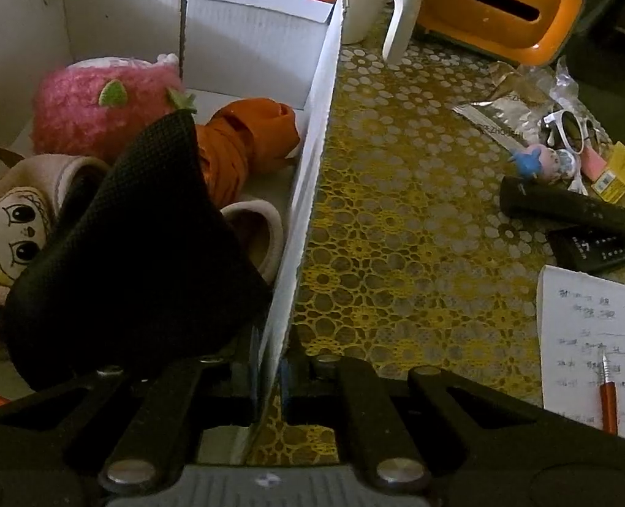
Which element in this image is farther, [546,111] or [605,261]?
[546,111]

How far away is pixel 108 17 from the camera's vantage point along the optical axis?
0.267m

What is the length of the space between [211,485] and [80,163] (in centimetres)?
18.4

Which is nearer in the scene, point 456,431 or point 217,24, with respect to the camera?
point 456,431

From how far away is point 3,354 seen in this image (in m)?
0.184

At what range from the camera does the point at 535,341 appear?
275 millimetres

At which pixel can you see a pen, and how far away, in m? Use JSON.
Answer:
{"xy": [609, 408], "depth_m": 0.247}

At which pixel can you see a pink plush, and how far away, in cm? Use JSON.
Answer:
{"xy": [100, 107], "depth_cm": 19.8}

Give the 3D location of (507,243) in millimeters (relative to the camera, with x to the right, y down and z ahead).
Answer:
(143, -6, 314)

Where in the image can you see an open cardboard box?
(314, 138)

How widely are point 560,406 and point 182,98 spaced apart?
29.6cm

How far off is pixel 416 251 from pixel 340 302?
6.6 centimetres

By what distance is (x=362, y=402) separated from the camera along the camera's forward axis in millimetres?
75

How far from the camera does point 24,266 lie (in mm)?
171

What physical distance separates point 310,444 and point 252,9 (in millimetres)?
256

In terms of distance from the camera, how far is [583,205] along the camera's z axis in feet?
1.037

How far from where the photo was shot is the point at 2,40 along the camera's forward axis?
0.211 metres

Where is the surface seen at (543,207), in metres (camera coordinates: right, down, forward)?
(0.173, -0.032, 0.311)

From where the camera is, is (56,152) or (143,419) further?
(56,152)

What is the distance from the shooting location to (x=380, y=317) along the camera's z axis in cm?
26.3
